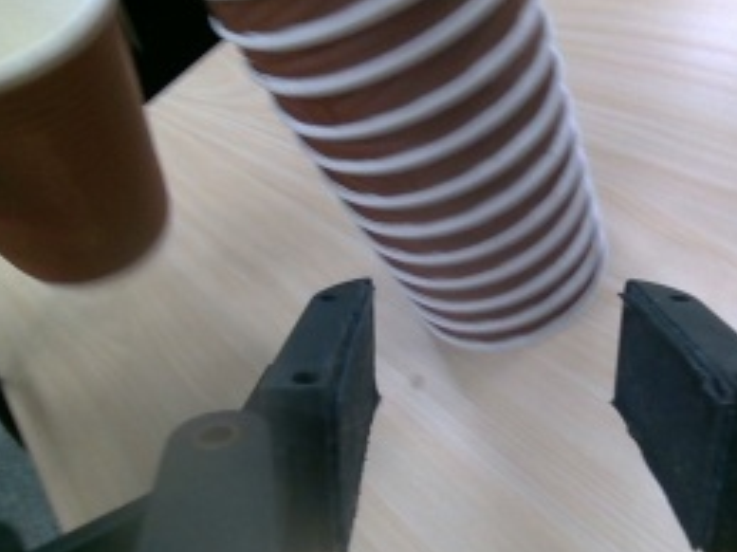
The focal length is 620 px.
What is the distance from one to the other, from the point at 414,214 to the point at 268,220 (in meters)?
0.190

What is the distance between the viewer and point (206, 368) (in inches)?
12.36

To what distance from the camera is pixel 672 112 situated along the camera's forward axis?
0.279 meters

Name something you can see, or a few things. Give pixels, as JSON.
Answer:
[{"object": "held cup", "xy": [12, 106]}]

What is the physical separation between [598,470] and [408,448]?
7.2cm

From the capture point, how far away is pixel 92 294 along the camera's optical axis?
15.81 inches

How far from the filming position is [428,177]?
177mm

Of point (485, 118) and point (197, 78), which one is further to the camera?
point (197, 78)

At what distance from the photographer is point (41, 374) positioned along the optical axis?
37.4 centimetres

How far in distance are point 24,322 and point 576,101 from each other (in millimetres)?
362

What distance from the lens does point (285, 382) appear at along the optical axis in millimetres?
78

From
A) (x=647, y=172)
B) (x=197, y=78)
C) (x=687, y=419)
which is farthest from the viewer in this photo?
(x=197, y=78)

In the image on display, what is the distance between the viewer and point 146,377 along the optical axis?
1.085 feet

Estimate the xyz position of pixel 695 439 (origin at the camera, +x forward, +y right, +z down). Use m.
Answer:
(0.076, 0.043, 0.021)

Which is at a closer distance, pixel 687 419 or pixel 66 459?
pixel 687 419

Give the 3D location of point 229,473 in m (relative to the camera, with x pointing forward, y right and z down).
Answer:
(0.065, -0.014, 0.020)

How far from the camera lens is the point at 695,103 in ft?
0.904
